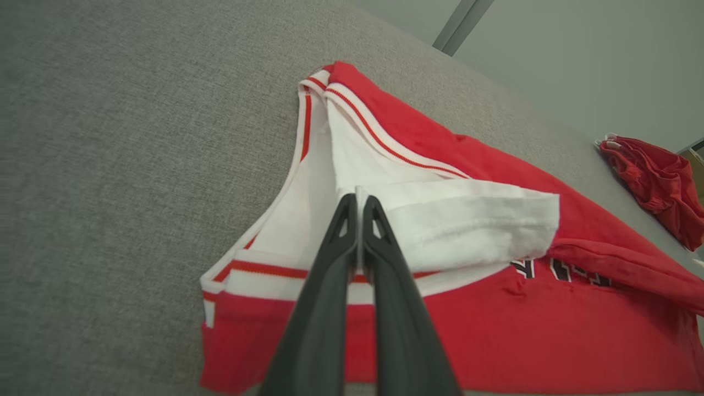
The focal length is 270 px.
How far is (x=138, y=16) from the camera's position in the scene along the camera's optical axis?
0.167m

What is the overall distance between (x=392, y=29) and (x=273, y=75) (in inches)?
8.69

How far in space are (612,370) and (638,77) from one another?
947mm

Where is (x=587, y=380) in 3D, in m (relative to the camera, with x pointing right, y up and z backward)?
(0.154, -0.124, -0.166)

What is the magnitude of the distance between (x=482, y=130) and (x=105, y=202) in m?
0.290

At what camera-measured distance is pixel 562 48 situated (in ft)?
2.240

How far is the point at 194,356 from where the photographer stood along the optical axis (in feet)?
0.336

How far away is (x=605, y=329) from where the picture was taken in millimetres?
194

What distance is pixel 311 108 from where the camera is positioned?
184 millimetres

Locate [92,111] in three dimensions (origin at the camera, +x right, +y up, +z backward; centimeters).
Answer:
(-12.6, 3.8, -12.4)

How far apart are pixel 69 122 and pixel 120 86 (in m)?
0.031

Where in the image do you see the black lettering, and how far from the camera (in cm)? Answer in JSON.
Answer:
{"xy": [560, 270], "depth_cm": 20.6}

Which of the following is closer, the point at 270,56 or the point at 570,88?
the point at 270,56

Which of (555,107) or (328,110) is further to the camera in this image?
(555,107)

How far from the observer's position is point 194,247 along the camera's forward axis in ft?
0.384

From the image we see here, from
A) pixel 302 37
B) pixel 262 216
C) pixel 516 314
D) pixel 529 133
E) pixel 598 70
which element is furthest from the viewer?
pixel 598 70

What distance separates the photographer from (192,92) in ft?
0.499

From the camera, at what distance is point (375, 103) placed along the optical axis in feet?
0.667
